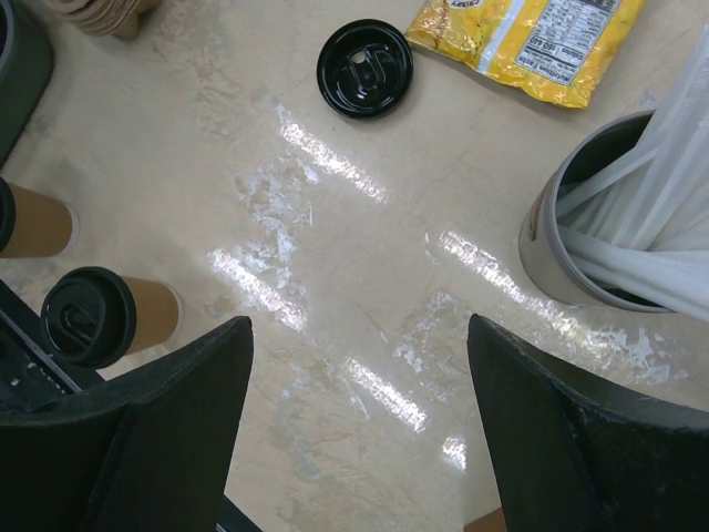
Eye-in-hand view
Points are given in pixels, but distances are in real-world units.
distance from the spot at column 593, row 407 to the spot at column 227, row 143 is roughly 44.7 cm
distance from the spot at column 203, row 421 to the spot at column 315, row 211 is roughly 33.6 cm
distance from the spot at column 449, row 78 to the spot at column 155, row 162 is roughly 31.8 cm
